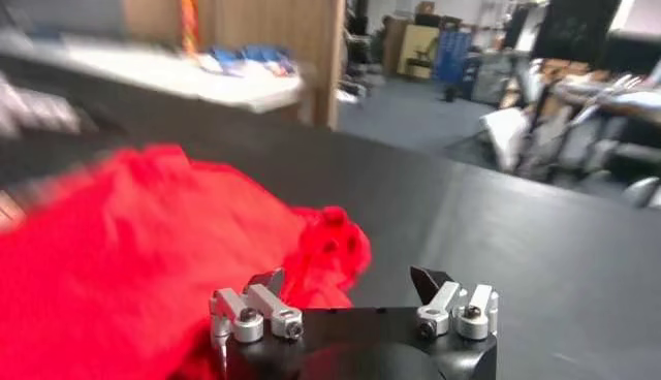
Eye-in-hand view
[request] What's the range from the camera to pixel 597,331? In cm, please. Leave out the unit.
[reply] 25.5
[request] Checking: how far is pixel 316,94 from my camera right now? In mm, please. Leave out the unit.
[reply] 1182
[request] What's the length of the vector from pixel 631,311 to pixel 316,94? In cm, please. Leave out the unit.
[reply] 105.5
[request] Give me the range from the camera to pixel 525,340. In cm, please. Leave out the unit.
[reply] 24.7
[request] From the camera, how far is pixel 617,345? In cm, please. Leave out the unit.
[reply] 24.5
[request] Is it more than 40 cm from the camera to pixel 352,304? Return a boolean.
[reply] False
